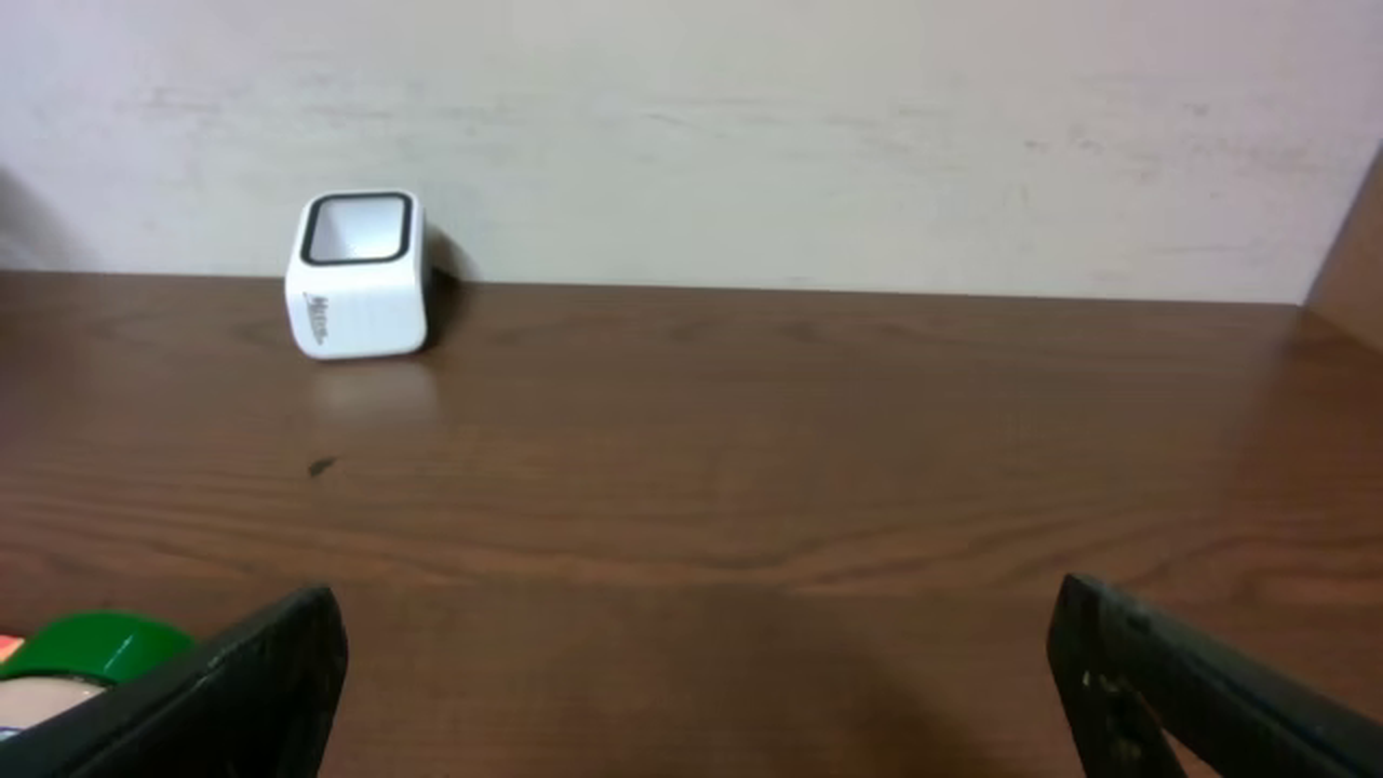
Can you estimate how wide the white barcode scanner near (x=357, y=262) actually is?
9.0 centimeters
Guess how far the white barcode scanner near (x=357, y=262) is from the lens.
47.7 centimeters
